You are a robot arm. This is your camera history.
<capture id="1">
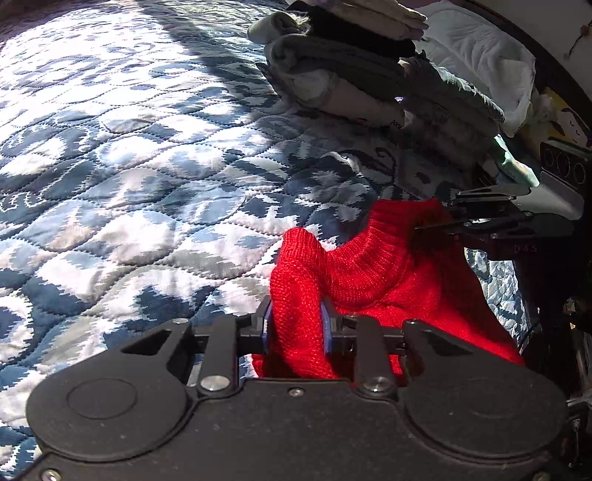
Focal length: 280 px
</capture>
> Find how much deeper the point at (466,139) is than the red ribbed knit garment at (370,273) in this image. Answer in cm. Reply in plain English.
Measured from the camera, the point at (466,139) sits behind the red ribbed knit garment at (370,273) by 27.1 centimeters.
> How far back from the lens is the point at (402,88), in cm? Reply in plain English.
The z-distance from the camera to the point at (402,88) is 39.4 centimeters.
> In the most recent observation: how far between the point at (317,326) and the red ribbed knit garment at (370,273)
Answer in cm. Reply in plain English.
The point at (317,326) and the red ribbed knit garment at (370,273) sit about 7.3 centimeters from each other.
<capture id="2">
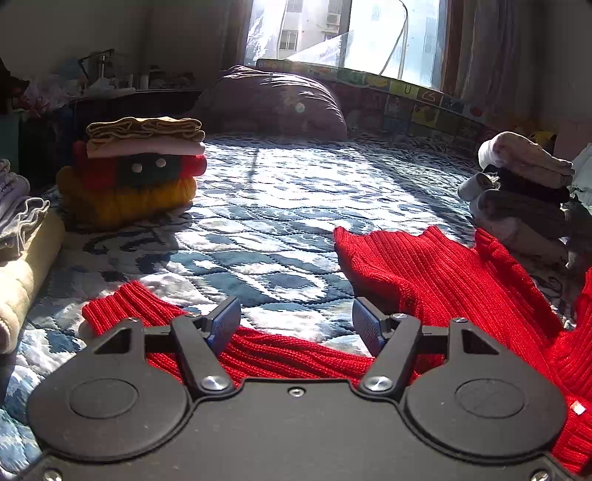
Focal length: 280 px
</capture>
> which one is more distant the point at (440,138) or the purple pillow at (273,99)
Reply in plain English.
Ranking the point at (440,138) and the purple pillow at (273,99) by depth, the farther comes out as the point at (440,138).
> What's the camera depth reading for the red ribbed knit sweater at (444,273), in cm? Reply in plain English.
The scene depth at the red ribbed knit sweater at (444,273) is 25.7 centimeters.
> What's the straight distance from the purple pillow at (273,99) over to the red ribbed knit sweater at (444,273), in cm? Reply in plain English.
The distance separating the purple pillow at (273,99) and the red ribbed knit sweater at (444,273) is roughly 106.7 centimeters.
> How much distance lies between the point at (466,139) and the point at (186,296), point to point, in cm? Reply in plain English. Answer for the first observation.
The point at (466,139) and the point at (186,296) sit about 57.0 centimeters from each other.
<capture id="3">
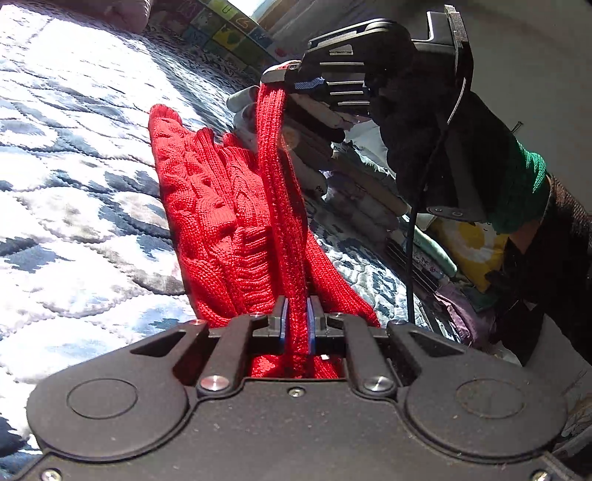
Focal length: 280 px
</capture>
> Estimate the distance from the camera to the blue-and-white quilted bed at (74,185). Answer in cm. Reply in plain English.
Relative to the camera, the blue-and-white quilted bed at (74,185) sits at a depth of 13.8 centimeters.
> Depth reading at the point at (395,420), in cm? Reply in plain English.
Looking through the camera, the point at (395,420) is about 4.7 centimeters away.
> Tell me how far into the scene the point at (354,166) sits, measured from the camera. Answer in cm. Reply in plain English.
By my estimate, the point at (354,166) is 63.4 centimeters from the camera.
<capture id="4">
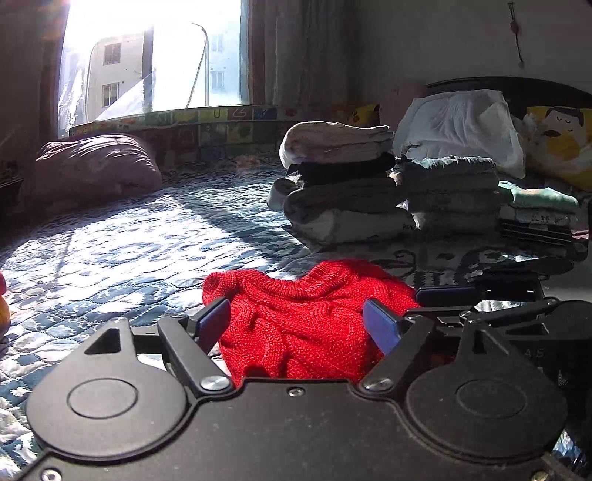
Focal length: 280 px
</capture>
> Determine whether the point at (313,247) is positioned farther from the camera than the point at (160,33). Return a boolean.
False
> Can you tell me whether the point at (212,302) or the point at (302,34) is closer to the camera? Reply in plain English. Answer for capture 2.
Of the point at (212,302) and the point at (302,34), nearest the camera position is the point at (212,302).
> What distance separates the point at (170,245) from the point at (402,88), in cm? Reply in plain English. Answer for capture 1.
The estimated distance from the point at (402,88) to the point at (170,245) is 42.8 centimeters.
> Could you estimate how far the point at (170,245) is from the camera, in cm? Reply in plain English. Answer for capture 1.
The scene depth at the point at (170,245) is 18.0 centimeters.
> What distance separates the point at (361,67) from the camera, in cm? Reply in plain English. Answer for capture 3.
The z-distance from the camera to the point at (361,67) is 19.0 centimeters.
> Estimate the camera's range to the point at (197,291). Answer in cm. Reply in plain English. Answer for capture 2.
Looking through the camera, the point at (197,291) is about 23.2 centimeters away.
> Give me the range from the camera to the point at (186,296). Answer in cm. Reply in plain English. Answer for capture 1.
The scene depth at the point at (186,296) is 16.7 centimeters.
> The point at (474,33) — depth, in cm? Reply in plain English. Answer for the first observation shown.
Measured from the camera, the point at (474,33) is 61.6 centimeters away.
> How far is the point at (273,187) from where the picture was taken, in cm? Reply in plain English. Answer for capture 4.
The range from the camera to the point at (273,187) is 49.1 centimeters.
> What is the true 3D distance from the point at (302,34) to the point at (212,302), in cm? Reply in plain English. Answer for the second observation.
The distance separating the point at (302,34) and the point at (212,302) is roughly 179.8 centimeters.
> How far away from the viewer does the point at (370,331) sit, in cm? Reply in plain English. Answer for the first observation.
The z-distance from the camera to the point at (370,331) is 9.0 centimeters.
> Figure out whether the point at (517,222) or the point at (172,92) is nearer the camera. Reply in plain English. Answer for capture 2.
Between the point at (172,92) and the point at (517,222), the lens is nearest to the point at (517,222).
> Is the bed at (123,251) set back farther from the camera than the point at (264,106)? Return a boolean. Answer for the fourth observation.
False
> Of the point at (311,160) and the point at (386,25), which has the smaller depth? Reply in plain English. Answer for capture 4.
Of the point at (311,160) and the point at (386,25), the lower depth value goes to the point at (311,160).
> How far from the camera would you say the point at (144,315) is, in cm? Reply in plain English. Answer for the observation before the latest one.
Seen from the camera, the point at (144,315) lies at a depth of 12.5 centimeters.
